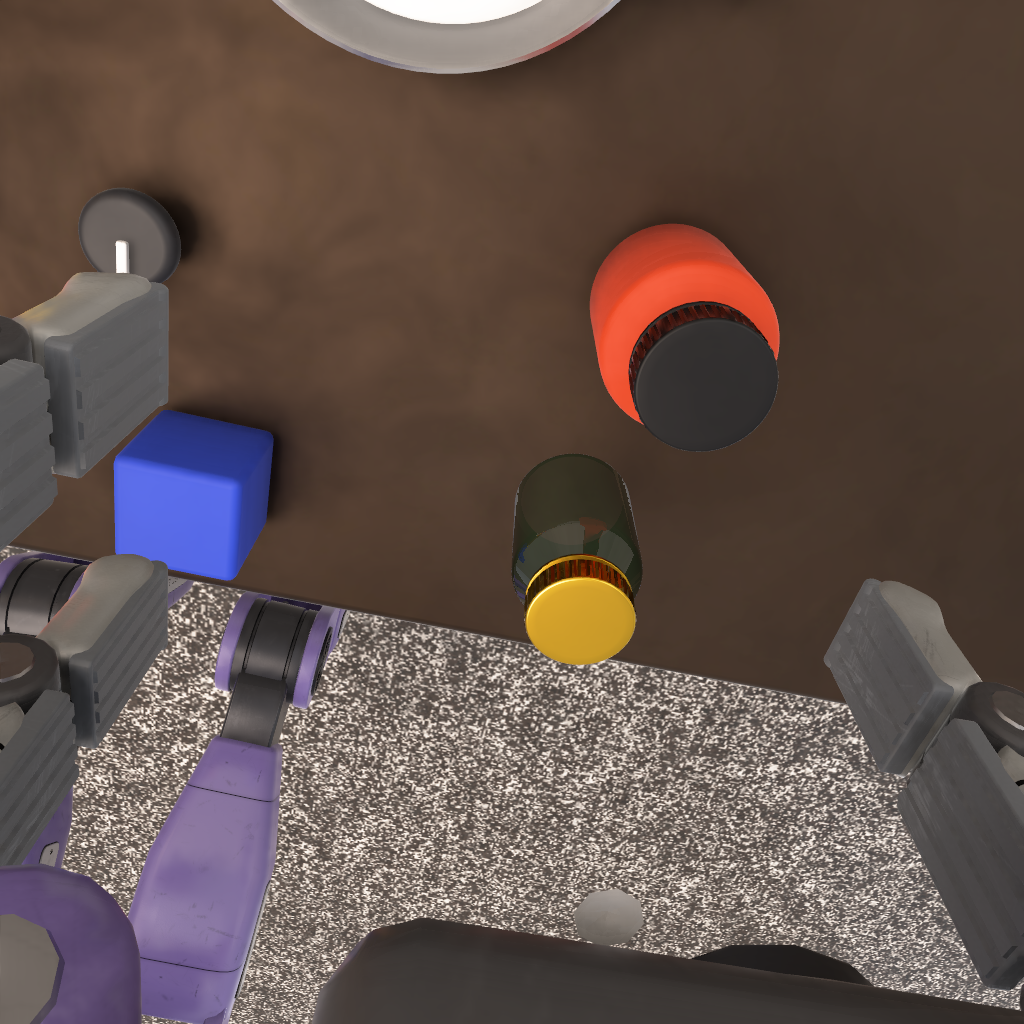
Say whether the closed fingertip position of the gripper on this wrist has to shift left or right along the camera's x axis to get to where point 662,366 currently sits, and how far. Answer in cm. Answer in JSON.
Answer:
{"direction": "right", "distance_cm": 4.3}

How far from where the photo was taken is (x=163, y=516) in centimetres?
32.8

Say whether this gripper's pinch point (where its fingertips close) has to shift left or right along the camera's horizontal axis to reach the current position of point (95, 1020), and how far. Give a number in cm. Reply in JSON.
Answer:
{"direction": "left", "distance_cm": 2.1}

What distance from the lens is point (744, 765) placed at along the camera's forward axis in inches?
58.60

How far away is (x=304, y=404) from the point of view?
13.99 inches

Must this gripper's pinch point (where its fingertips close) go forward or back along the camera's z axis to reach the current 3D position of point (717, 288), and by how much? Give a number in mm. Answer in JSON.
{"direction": "forward", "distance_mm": 103}

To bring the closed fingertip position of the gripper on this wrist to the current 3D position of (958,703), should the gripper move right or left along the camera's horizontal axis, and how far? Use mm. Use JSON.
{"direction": "right", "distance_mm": 69}

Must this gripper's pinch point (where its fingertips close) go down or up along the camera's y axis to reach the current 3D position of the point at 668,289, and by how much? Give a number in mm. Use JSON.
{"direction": "up", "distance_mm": 77}

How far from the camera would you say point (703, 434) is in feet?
0.83

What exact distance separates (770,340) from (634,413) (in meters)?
0.05

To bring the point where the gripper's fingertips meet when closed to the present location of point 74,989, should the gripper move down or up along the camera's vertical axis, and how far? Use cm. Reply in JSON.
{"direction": "down", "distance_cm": 1.6}

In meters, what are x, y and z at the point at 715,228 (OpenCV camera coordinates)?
(0.078, -0.108, 0.314)

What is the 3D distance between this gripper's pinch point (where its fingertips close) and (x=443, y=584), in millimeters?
251

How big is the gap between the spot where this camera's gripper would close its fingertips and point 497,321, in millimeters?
199

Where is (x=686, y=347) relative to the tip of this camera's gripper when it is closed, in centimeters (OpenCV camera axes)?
(5.0, -5.6, 8.6)

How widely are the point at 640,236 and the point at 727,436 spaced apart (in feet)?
0.31

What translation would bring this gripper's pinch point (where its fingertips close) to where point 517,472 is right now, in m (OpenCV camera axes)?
(0.001, -0.025, 0.215)

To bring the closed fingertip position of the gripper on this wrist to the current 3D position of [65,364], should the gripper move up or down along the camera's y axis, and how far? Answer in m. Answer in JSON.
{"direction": "up", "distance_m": 0.027}

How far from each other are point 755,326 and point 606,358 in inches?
1.97

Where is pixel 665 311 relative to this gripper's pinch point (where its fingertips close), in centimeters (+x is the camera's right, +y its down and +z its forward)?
(4.7, -7.0, 10.3)
